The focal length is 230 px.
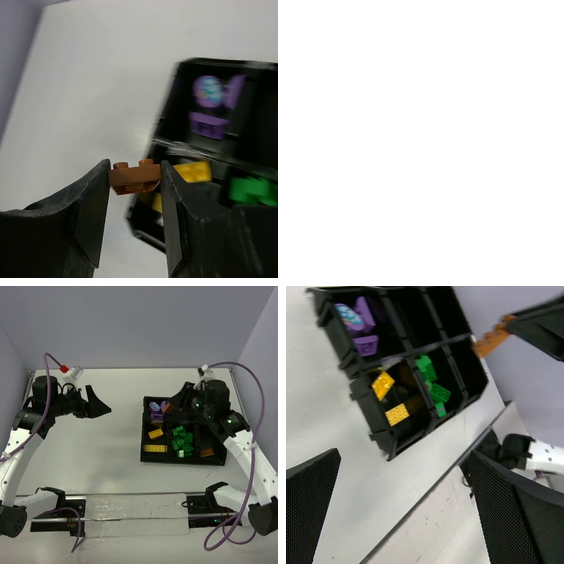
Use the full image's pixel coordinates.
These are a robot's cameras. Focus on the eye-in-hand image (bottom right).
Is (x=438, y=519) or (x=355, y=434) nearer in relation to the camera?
(x=355, y=434)

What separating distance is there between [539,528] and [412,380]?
0.420m

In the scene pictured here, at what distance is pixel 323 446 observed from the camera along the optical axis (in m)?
0.392

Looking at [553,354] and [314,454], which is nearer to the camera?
[553,354]

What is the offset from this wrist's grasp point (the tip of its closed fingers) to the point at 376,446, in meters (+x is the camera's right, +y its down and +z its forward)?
(-0.086, 0.026, 0.312)

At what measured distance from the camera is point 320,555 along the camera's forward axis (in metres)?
0.364

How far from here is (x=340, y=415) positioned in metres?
0.420

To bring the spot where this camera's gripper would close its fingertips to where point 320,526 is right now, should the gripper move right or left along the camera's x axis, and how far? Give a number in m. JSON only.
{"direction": "left", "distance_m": 0.043}

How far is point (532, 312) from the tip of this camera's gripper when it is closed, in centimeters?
23.6

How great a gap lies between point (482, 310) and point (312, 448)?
0.661 meters

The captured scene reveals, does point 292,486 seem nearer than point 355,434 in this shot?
Yes

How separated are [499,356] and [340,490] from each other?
66.1cm

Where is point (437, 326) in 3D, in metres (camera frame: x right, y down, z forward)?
(0.028, -0.223, 0.518)

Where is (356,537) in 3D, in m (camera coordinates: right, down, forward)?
(-0.126, 0.208, 0.408)

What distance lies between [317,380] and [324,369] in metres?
0.027

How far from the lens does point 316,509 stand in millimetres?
114

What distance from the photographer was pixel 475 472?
5.36 inches

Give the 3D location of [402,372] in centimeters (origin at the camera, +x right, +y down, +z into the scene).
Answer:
(-4.7, -11.0, 47.5)

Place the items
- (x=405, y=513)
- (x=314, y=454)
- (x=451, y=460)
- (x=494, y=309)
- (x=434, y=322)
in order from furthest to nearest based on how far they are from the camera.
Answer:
(x=494, y=309) > (x=451, y=460) > (x=434, y=322) > (x=405, y=513) > (x=314, y=454)

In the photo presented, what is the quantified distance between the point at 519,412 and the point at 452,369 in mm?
432

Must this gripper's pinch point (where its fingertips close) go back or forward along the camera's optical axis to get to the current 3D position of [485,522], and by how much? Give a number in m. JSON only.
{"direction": "back", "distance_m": 0.032}

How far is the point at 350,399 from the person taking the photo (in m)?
0.439

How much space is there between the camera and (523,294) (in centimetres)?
65.2

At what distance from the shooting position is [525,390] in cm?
79.6

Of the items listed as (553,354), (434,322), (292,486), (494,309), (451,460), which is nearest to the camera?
(292,486)

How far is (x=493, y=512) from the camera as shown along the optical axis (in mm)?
106

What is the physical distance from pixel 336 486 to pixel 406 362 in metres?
0.270
